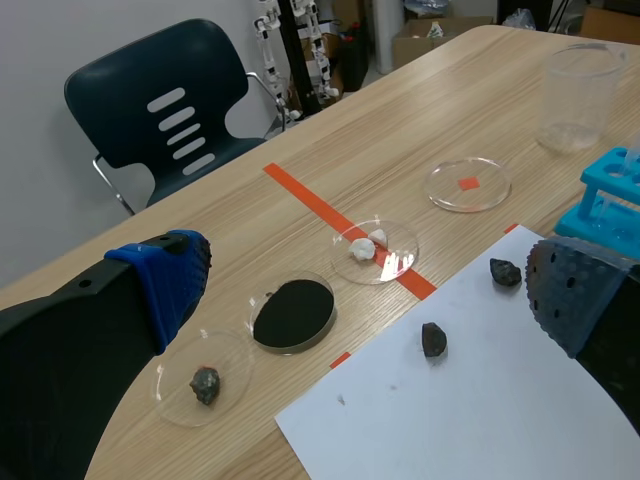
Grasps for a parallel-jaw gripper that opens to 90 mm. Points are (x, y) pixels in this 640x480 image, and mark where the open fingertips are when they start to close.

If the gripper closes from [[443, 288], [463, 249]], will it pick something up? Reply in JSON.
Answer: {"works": false, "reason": "misses"}

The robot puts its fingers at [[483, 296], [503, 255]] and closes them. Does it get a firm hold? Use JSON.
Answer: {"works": true}

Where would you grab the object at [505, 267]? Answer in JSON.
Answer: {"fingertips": [[477, 252], [530, 304]]}

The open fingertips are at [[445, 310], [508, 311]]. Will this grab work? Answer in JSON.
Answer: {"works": false, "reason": "misses"}

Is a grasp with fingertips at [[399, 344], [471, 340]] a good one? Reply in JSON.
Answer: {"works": true}

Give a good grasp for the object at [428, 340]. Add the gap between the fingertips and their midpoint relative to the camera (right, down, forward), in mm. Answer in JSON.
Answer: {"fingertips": [[409, 344], [460, 342]], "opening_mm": 40, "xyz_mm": [91, 79, 321]}

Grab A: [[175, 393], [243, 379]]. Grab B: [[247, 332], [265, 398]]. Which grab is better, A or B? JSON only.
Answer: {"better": "A", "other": "misses"}

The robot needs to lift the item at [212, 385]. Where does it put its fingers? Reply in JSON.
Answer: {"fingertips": [[183, 378], [235, 401]]}

